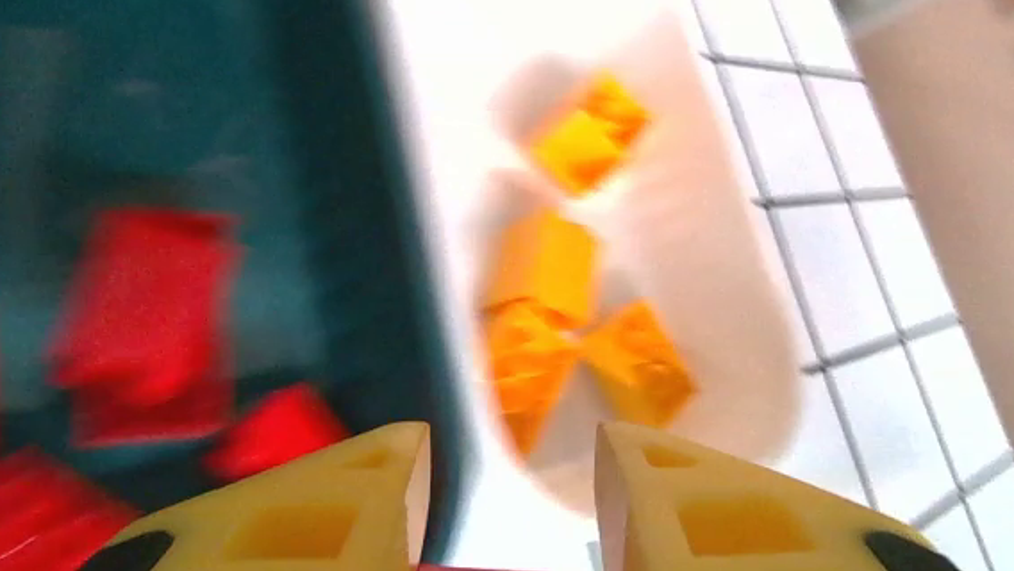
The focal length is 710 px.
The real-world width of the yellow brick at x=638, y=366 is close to 3.7 centimetres.
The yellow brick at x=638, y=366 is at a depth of 29.4 centimetres.
